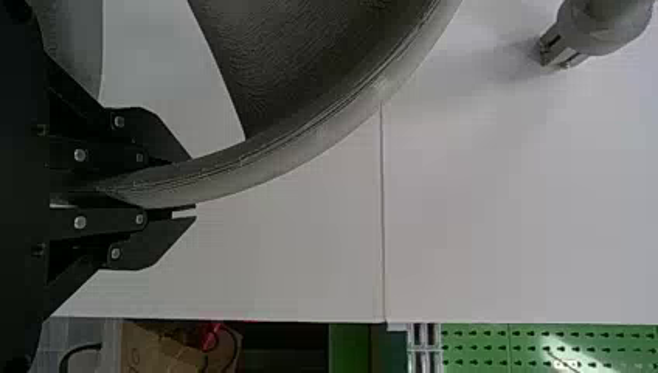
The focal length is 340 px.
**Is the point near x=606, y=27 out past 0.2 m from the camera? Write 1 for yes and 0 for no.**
1

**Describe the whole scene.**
A black gripper on the left holds the rim of a large gray curved object resembling a wheel above a white surface. Another gray object with short prongs sits at the upper right. Beyond the surface's edge, a brown box, some cables and a green perforated panel are visible along the bottom.

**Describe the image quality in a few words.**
Slightly soft and grainy, muted colours

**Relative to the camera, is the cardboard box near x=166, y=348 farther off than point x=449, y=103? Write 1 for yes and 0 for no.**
1

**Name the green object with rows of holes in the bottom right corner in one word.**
Pegboard

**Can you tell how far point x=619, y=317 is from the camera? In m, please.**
about 0.339 m

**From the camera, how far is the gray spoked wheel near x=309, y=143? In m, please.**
about 0.107 m

